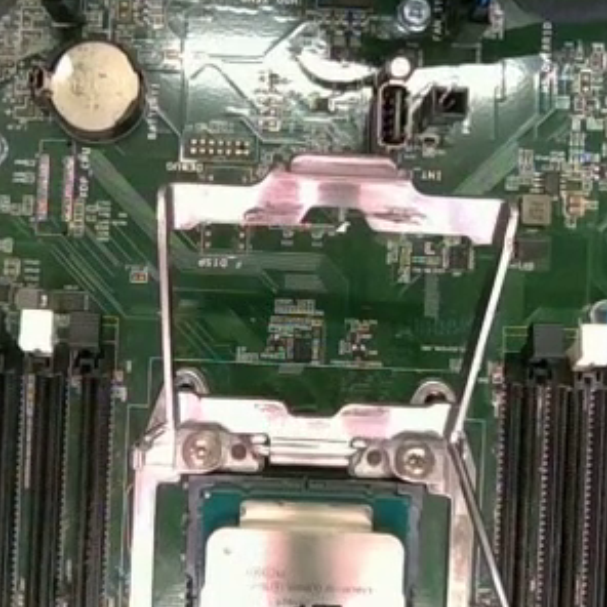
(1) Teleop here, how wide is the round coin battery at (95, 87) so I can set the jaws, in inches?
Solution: 0.9 in.
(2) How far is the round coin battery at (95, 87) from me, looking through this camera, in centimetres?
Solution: 17.8 cm.
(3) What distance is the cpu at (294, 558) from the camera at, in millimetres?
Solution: 173 mm.
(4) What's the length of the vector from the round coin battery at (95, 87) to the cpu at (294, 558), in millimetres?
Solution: 111 mm.
